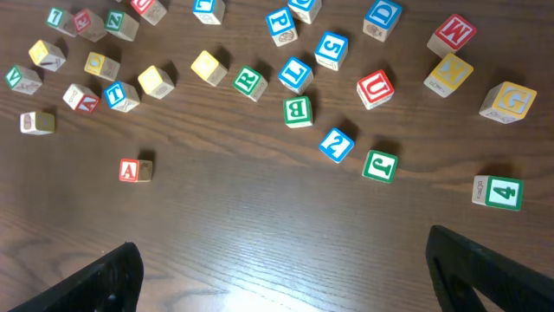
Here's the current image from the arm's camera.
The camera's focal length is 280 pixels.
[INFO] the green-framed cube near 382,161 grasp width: 1.2 inches
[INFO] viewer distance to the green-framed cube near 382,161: 11.9 inches
